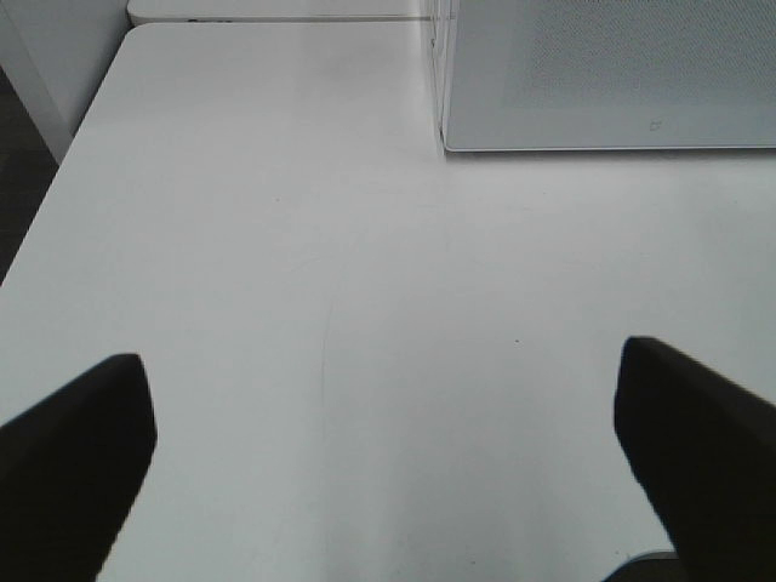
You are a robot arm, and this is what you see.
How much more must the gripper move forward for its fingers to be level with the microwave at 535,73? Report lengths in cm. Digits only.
39.0
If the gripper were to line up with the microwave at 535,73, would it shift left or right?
right
